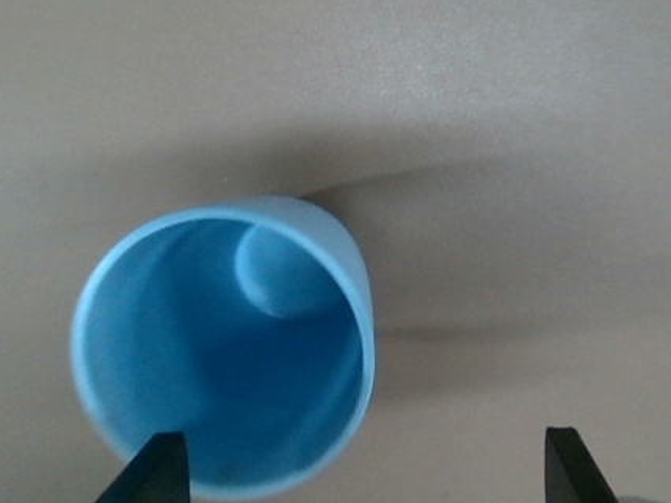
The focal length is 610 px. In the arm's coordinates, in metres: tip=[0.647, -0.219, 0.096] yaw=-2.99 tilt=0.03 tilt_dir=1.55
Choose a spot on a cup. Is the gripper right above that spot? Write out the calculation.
Cup: at (223, 328)
Spot straight below the gripper: (381, 323)
Offset right in the image ≈ -0.062 m
Offset up in the image ≈ 0.007 m
Image right, in the arm's axes = (cos(yaw), sin(yaw)) = (cos(-2.99), sin(-2.99)) = (-0.989, -0.151)
Image up, in the arm's axes = (-sin(yaw), cos(yaw)) = (0.151, -0.989)
Move = offset right × image right + offset up × image up = -0.062 × (-0.989, -0.151) + 0.007 × (0.151, -0.989) = (0.062, 0.002) m
Target = tip + move = (0.647, -0.219) + (0.062, 0.002) = (0.709, -0.217) m
Distance to move = √(0.062² + 0.002²) = 0.062 m
Lined up (within 0.02 m)? 0.062 ≥ 0.02, so no
